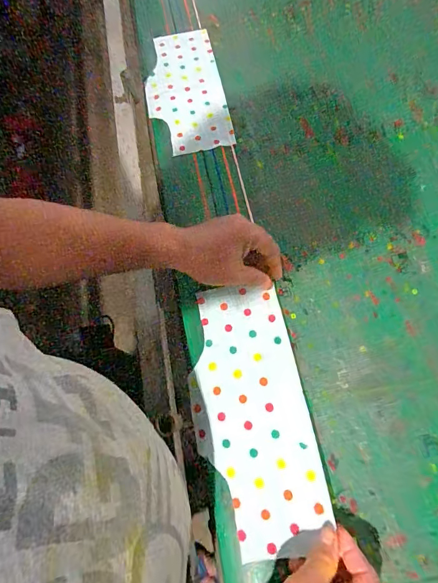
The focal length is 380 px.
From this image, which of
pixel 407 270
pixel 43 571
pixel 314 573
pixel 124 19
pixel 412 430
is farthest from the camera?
pixel 124 19

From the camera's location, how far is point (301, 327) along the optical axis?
1.635ft

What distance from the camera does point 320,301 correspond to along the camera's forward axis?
0.507m

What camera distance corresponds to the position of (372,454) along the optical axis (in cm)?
45.9

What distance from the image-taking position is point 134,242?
1.504 ft

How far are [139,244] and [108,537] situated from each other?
28.7 centimetres

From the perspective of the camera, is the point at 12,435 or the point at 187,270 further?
the point at 187,270

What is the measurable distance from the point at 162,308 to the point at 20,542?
0.944 feet

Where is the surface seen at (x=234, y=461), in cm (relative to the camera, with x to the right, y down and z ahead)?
(1.6, 18.2, 45.8)

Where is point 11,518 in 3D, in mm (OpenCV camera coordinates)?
(-115, 121, 228)

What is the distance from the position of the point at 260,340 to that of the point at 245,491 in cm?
16.1

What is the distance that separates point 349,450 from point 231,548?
0.160m

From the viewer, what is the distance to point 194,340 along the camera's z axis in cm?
49.5

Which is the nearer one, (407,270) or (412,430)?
(412,430)

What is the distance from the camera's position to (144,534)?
0.312 metres

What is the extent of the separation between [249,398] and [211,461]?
79 mm

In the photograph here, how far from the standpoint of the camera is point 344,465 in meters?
0.455

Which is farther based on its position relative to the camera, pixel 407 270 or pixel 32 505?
pixel 407 270

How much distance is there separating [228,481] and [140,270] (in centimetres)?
25.6

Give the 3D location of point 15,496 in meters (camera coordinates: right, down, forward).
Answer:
(-0.116, 0.112, 0.232)

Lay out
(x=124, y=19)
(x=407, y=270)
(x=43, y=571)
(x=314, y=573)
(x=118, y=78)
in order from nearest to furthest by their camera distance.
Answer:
(x=43, y=571) < (x=314, y=573) < (x=407, y=270) < (x=118, y=78) < (x=124, y=19)

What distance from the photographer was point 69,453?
10.81 inches

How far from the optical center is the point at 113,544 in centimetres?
28.4
